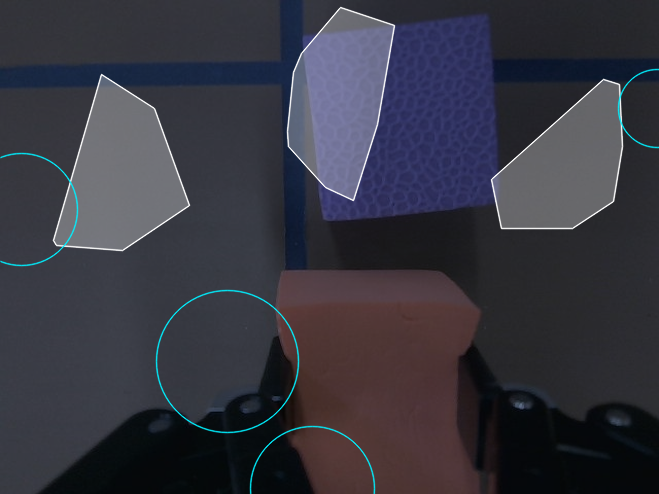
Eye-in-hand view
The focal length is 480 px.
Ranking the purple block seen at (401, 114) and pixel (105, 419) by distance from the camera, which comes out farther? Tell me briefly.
Pixel (105, 419) is further.
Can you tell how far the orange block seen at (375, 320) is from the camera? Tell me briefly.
I'd say 142 mm.
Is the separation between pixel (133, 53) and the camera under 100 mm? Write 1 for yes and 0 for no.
0
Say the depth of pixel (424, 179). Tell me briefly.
Depth: 156 mm.
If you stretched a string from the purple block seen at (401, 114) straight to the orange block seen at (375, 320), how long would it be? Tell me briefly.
They're about 65 mm apart.
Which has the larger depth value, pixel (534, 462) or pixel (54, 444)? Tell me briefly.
It would be pixel (54, 444).
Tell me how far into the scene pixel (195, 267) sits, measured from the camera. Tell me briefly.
225 mm from the camera.
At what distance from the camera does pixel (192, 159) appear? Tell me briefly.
Close to 216 mm.
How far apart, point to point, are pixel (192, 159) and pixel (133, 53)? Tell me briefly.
roughly 51 mm
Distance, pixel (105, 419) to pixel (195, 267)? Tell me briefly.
I get 91 mm.
